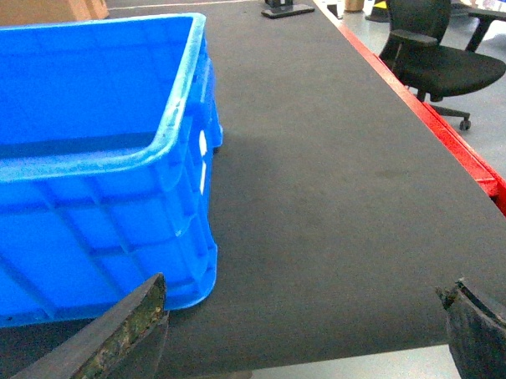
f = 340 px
To be in line with the box located at column 100, row 193, the fingertips should slide 11.5 centimeters to the left.
Moving straight along its axis, the tool tip reaches the level of the box located at column 100, row 193 after 10.1 centimeters.
